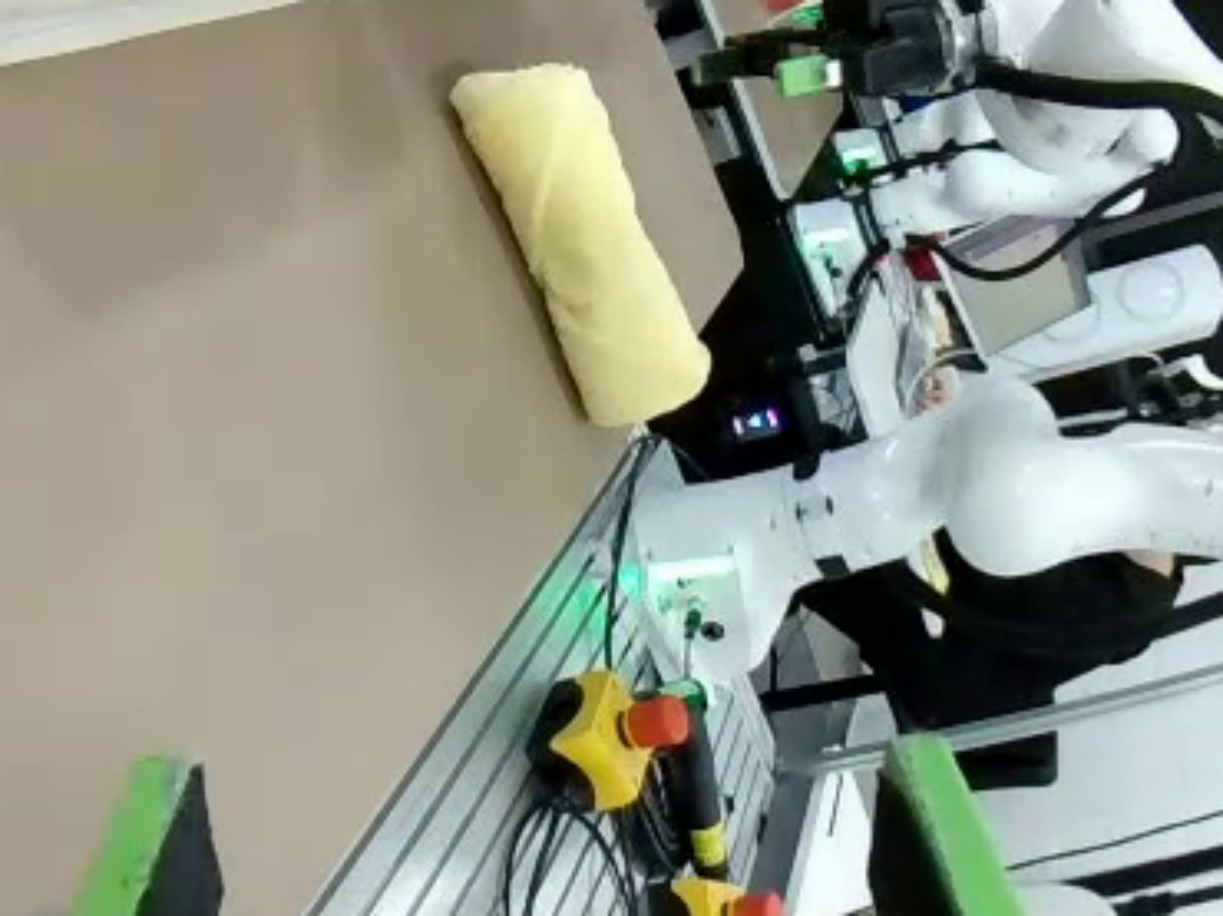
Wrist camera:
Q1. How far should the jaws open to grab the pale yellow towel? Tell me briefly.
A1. I'd estimate 69mm.

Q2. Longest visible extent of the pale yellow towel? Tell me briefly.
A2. That's around 211mm.

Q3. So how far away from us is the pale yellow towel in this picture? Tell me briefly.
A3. 648mm from the camera.

